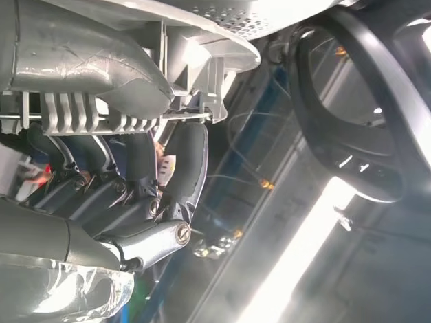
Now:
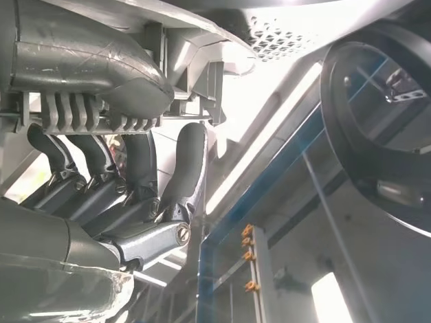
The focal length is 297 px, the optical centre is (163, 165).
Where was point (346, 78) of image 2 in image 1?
[310, 54]
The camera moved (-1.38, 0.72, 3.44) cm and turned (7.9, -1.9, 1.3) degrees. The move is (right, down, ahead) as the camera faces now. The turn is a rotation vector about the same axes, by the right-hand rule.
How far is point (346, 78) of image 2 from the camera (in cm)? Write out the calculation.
Same point in image 1: (310, 54)
Lens distortion: small
Corrected for the turn = (310, 54) rotated by (-7.9, 1.9, -1.3) degrees = (314, 94)
Disparity in x = 314 - 346 = -32 px
Pixels from centre = 314 - 163 = 151 px
Depth = (focal length * move right - pixels from centre * move ahead) / disparity = (297 * (-1.38) - 151 * 3.44) / (-32) = (-409.86 - 519.44) / (-32) = -929.3 / (-32) = 29.0 cm
